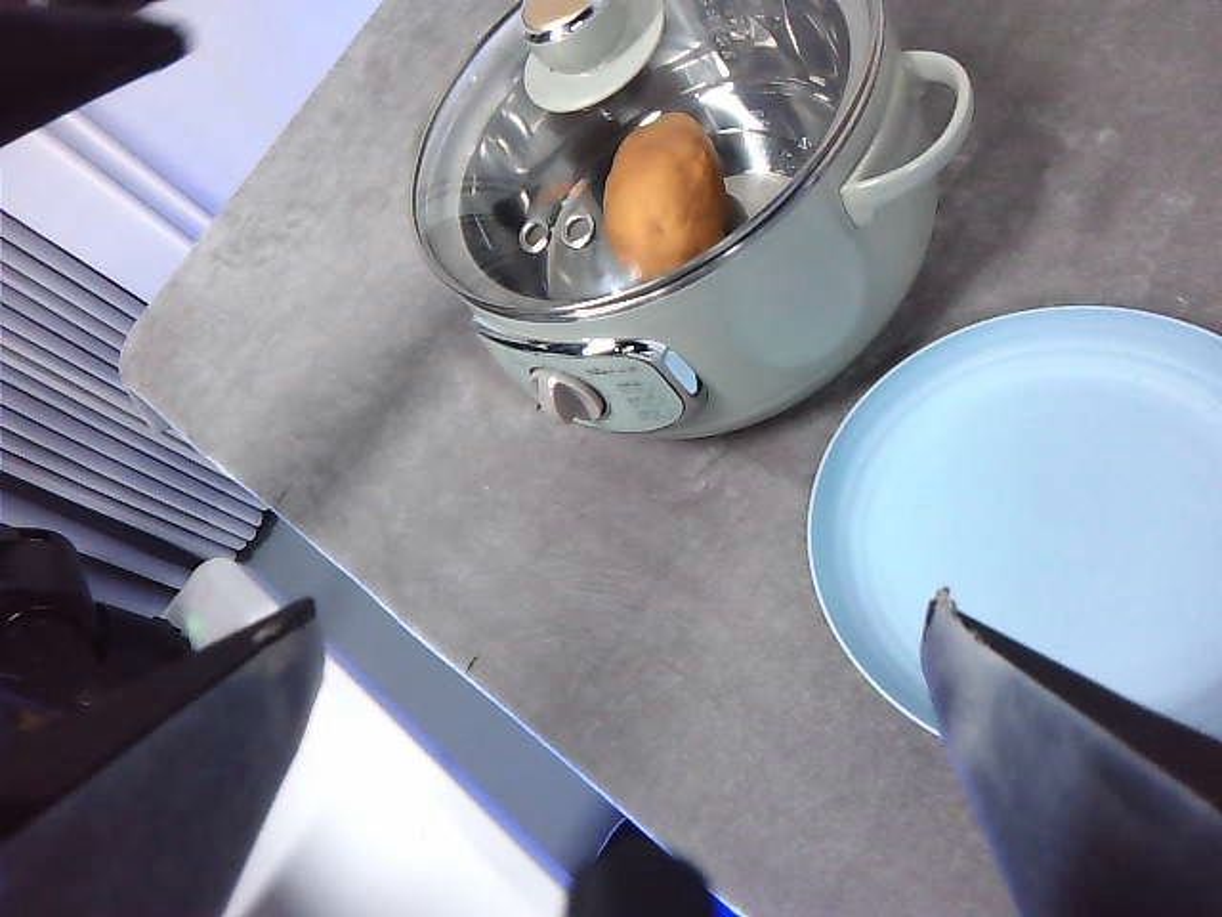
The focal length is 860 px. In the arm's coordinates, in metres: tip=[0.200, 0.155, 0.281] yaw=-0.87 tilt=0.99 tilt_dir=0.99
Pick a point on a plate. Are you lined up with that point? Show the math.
Plate: pixel (1051, 497)
Spot straight below the gripper: (893, 853)
Offset right in the image ≈ 0.091 m
Offset up in the image ≈ 0.135 m
Image right, in the arm's axes = (cos(yaw), sin(yaw)) = (cos(-0.87), sin(-0.87)) = (0.645, -0.764)
Image up, in the arm's axes = (-sin(yaw), cos(yaw)) = (0.764, 0.645)
Move = offset right × image right + offset up × image up = 0.091 × (0.645, -0.764) + 0.135 × (0.764, 0.645) = (0.162, 0.018) m
New position = tip + move = (0.200, 0.155) + (0.162, 0.018) = (0.362, 0.173) m
Distance to move = √(0.162² + 0.018²) = 0.163 m
Lined up (within 0.02 m)? 0.163 ≥ 0.02, so no
